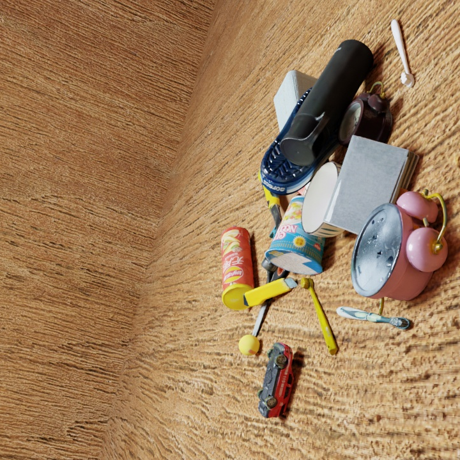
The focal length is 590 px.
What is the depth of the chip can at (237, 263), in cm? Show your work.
Opposite edges: (236, 226), (238, 310)
Actual span across the view ≈ 18.5 cm
Span in the image = √((238 − 236)² + (310 − 226)²) = 84 px
Depth = focal length × actual span / span in the image = 590 × 18.5 / 84 = 129.9 cm
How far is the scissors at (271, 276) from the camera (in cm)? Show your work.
Opposite edges: (285, 269), (253, 335)
Actual span across the view ≈ 14.1 cm
Span in the image = √((285 − 253)² + (335 − 269)²) = 73 px
Depth = focal length × actual span / span in the image = 590 × 14.1 / 73 = 114.0 cm
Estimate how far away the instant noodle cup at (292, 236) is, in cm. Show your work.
Opposite edges: (297, 195), (297, 274)
Actual span across the view ≈ 13.0 cm
Span in the image = 274 − 195 = 79 px
Depth = focal length × actual span / span in the image = 590 × 13.0 / 79 = 97.1 cm
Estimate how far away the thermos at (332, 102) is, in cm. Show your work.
Opposite edges: (363, 43), (294, 164)
Actual span across the view ≈ 22.3 cm
Span in the image = √((363 − 294)² + (164 − 43)²) = 139 px
Depth = focal length × actual span / span in the image = 590 × 22.3 / 139 = 94.7 cm
